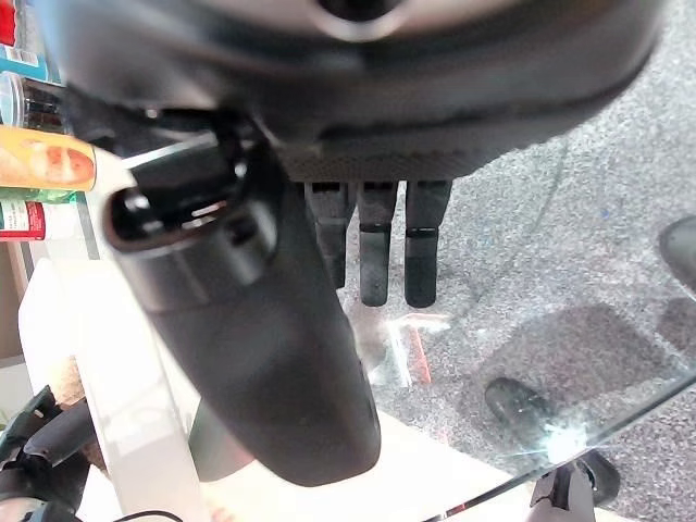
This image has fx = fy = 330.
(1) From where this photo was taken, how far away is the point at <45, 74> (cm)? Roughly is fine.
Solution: 48
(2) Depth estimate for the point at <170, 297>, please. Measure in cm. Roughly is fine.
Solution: 6
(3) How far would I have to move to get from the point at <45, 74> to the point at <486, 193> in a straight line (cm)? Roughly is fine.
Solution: 72
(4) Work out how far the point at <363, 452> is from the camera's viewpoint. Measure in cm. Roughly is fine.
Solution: 11
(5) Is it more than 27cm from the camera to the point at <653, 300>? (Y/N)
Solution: Y.
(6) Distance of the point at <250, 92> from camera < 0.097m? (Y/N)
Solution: Y.
